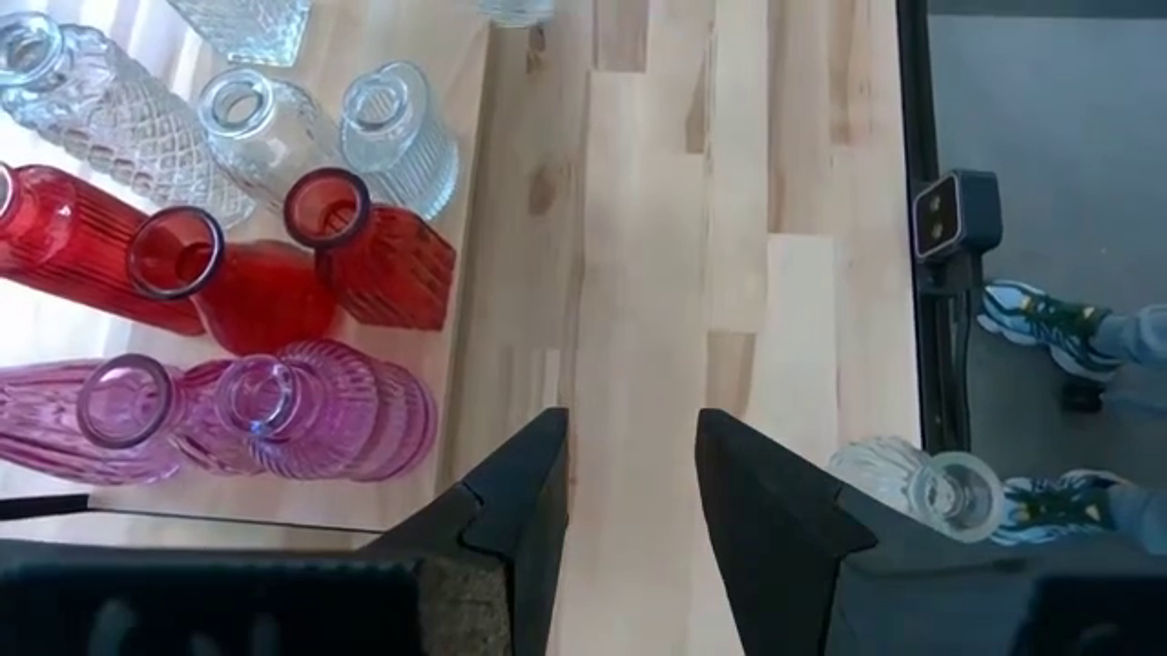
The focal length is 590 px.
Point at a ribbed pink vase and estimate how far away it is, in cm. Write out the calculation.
Location: (325, 409)
Edges: (322, 479), (326, 342)
Size in pixels = √((326 - 322)² + (479 - 342)²) = 137 px
Actual size ≈ 5.8 cm
Depth = focal length × actual size / size in pixels = 590 × 5.8 / 137 = 25.0 cm
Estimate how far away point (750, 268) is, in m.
0.395
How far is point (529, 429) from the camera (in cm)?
9.3
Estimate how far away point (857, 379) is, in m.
0.375
